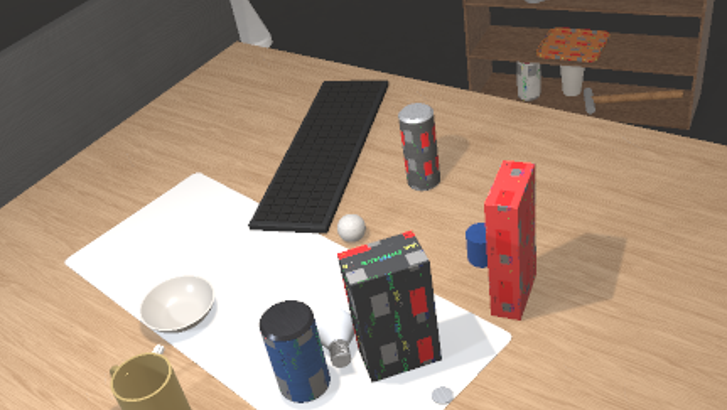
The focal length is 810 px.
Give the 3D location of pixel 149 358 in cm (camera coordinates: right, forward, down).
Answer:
(-26.0, 96.5, 18.6)

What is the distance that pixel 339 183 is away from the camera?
1.32 m

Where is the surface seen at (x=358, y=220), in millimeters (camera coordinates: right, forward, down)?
(-9, 1204, 23)

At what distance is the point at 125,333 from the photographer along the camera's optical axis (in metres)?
1.14

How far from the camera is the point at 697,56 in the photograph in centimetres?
230.2

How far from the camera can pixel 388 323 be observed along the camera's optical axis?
3.123 ft

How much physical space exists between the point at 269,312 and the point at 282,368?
68 mm

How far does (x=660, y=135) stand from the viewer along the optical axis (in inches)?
51.98

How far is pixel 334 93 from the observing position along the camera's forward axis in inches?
60.76

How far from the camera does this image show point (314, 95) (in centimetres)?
158.6

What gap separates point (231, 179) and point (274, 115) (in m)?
0.20

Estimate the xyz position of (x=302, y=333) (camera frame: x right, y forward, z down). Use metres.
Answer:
(-0.071, 0.926, 0.148)

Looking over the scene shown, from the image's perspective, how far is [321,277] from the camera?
1172 millimetres

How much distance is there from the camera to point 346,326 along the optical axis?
1030 millimetres

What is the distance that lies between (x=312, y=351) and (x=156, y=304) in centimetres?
31.7

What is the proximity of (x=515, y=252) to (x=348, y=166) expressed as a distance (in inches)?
17.54
